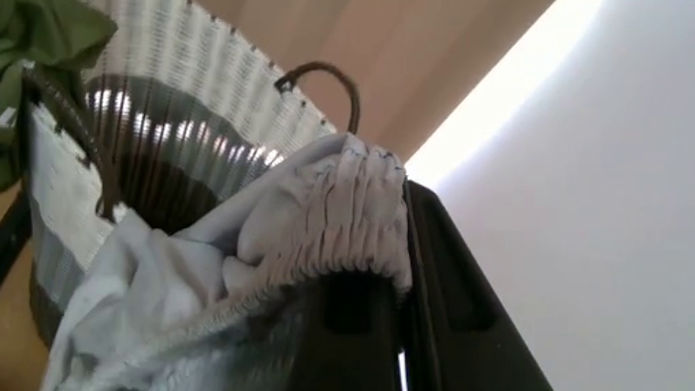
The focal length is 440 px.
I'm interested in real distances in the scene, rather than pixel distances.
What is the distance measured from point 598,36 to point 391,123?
433mm

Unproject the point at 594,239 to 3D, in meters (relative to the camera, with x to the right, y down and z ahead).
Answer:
(0.353, 0.064, 0.623)

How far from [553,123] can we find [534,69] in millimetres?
120

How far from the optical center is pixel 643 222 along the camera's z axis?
582 mm

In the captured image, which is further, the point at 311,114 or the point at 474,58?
the point at 474,58

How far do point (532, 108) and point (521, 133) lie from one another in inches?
1.75

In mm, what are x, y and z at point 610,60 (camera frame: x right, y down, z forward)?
(394, -202, 660)

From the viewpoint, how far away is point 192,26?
61.5cm

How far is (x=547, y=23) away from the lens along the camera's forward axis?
2.514 ft

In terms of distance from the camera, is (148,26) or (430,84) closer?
(148,26)

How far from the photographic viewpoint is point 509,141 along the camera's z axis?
2.562ft

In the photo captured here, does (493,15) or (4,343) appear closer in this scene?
(4,343)

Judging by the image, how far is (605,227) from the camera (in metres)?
0.62

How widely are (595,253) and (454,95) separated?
1.433 ft

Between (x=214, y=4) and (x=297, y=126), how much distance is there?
0.42m

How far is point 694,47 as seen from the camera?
592 mm

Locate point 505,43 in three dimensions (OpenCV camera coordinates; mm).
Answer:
(291, -281, 820)

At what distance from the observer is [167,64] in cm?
65.0

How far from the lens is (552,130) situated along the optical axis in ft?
2.34

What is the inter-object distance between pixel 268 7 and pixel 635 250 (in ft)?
2.48

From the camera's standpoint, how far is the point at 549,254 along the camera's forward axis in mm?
672
